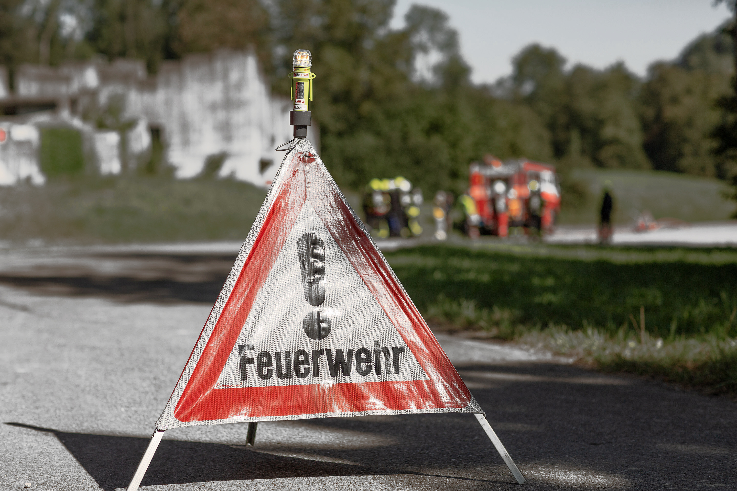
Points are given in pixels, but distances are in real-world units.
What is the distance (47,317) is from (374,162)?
47904 millimetres

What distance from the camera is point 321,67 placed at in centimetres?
5697

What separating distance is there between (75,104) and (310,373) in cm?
4709

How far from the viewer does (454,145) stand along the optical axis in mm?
59219

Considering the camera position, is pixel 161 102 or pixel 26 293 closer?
pixel 26 293

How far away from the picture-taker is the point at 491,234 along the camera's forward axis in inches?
1117

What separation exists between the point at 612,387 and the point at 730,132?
23.4 feet

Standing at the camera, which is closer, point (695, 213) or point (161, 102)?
point (161, 102)

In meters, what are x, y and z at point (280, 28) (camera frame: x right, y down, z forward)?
(-6.42, -15.80, 60.78)

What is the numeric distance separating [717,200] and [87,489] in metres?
65.1

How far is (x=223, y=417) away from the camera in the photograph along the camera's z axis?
11.8 feet

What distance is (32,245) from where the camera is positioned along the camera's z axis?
968 inches

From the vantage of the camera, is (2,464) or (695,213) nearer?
(2,464)

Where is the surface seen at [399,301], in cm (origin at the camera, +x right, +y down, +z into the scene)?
(14, 26, 384)

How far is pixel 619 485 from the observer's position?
3.80m

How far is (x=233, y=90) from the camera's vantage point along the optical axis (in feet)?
142

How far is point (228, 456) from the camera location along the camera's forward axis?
436cm

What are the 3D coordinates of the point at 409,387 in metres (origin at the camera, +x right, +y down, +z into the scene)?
(0.19, 0.65, 3.80)

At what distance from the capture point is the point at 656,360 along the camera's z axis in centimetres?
659

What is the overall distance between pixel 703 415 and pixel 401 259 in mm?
10279

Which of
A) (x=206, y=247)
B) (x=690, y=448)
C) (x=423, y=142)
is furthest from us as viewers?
(x=423, y=142)

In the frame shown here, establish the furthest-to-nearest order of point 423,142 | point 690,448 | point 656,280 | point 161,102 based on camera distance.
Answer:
point 423,142 → point 161,102 → point 656,280 → point 690,448

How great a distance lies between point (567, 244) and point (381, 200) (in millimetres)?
8511
